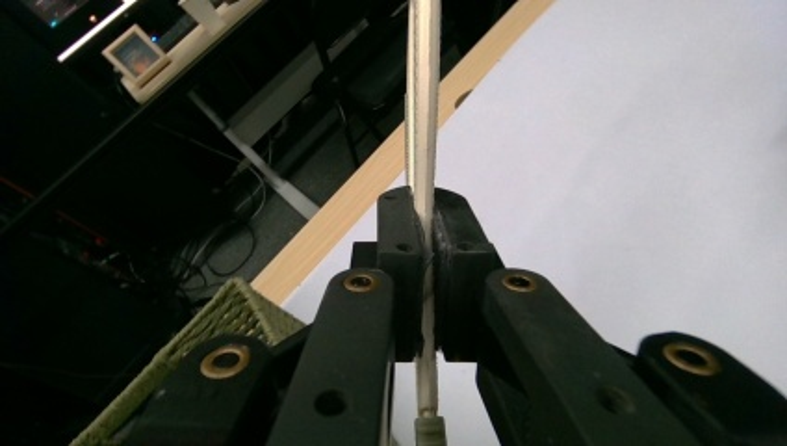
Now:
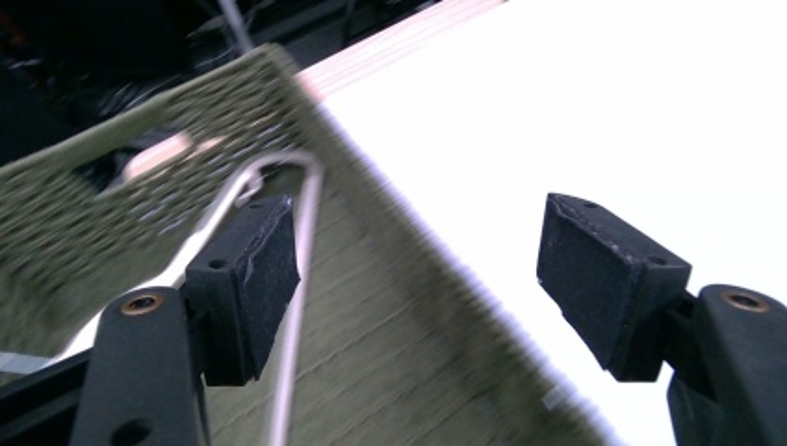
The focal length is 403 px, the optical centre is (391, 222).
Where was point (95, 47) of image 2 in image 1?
[155, 225]
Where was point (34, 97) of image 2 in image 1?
[117, 290]
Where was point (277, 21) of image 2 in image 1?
[293, 143]
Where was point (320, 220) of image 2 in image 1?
hidden
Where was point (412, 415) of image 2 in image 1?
out of view
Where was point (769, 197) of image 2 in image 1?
[756, 263]
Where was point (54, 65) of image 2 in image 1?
[130, 251]
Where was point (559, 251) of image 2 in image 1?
on the gripper
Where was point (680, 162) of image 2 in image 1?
[650, 244]
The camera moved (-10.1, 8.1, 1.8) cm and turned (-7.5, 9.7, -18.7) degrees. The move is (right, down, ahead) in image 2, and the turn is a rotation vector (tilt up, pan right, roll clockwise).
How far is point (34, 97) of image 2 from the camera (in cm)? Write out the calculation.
In image 1: (117, 290)
Lens distortion: small
With the camera's turn undone = (117, 290) rotated by (7.5, -9.7, 18.7) degrees = (4, 127)
Parallax in x = 4 - 34 = -30 px
Pixels from centre = 4 - 391 = -387 px
Depth = (focal length · move right - pixels from centre · move ahead) / parallax = (403 · (-10.1) - (-387) · 1.8) / (-30) = (-4070.3 - (-696.6)) / (-30) = -3373.7 / (-30) = 112.5 cm
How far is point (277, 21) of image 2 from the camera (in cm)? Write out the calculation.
In image 1: (293, 143)
Lens distortion: small
With the camera's turn undone = (293, 143) rotated by (7.5, -9.7, 18.7) degrees = (256, 39)
Parallax in x = 256 - 277 = -21 px
Pixels from centre = 256 - 391 = -135 px
Depth = (focal length · move right - pixels from centre · move ahead) / parallax = (403 · (-10.1) - (-135) · 1.8) / (-21) = (-4070.3 - (-243)) / (-21) = -3827.3 / (-21) = 182.3 cm
